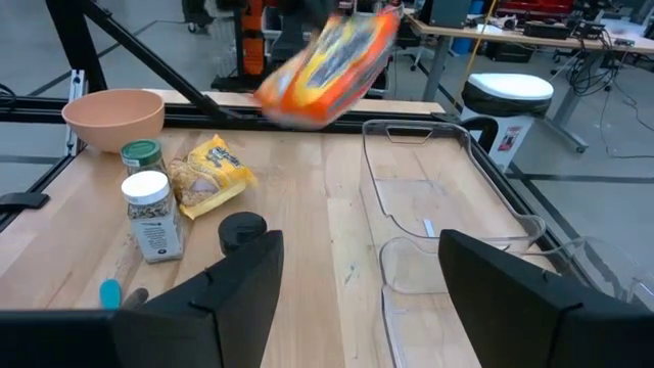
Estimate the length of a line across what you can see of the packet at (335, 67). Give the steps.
True size ≈ 6.8 cm
Edges: (310, 41), (363, 95)
Size in pixels = √((363 - 310)² + (95 - 41)²) = 76 px
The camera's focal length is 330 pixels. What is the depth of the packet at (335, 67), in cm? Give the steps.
Distance from the camera = focal length × true size / size in pixels = 330 × 6.8 / 76 = 29.5 cm
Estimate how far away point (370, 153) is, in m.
0.636
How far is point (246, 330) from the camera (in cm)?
7.3
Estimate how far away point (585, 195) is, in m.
2.074
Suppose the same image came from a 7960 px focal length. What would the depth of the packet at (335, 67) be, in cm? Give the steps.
Distance from the camera = focal length × true size / size in pixels = 7960 × 6.8 / 76 = 712.2 cm
